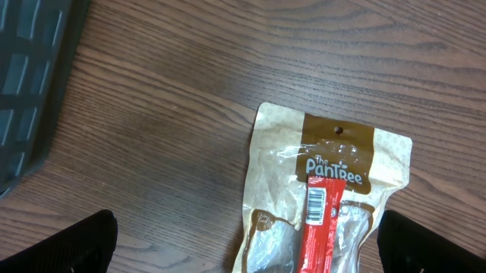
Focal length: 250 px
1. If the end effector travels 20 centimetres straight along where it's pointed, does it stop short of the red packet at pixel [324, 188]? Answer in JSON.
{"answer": false}
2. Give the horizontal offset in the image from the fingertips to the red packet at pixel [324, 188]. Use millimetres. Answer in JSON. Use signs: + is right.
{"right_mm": 71}
